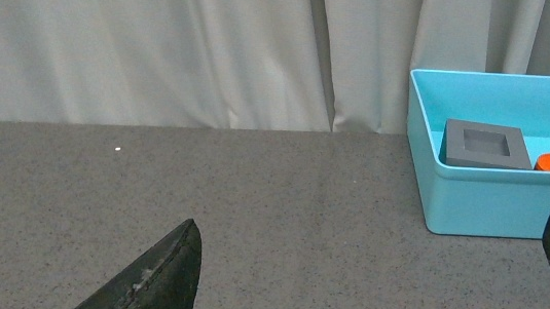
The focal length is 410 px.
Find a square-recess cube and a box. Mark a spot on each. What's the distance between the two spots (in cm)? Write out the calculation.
Square-recess cube: pixel (478, 145), depth ≈ 48.6 cm
Box: pixel (467, 199), depth ≈ 42.8 cm
Offset across the image ≈ 6.7 cm
Depth offset = 48.6 - 42.8 = 5.8 cm
Straight-line distance = sqrt(offset across the image^2 + depth offset^2) = sqrt(6.7^2 + 5.8^2) = 8.9 cm
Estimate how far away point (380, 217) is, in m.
0.491
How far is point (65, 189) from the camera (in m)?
0.514
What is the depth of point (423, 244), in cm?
45.6
